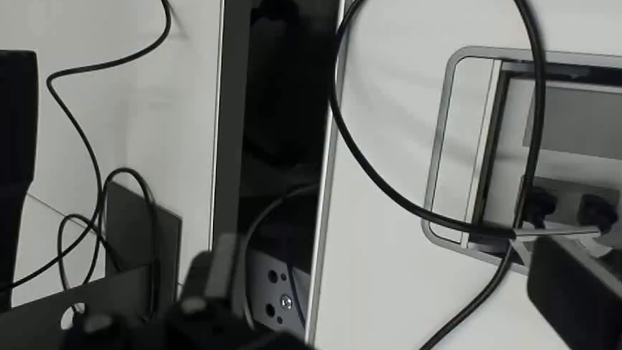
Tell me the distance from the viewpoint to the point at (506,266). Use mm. 411 millimeters.
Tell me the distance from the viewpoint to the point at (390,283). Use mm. 488 millimeters.
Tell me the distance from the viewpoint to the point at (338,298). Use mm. 532 millimeters.
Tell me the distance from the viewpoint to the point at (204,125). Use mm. 629 millimeters.
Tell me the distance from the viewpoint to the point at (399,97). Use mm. 460 millimeters.
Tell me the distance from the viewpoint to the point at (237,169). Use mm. 645 millimeters.
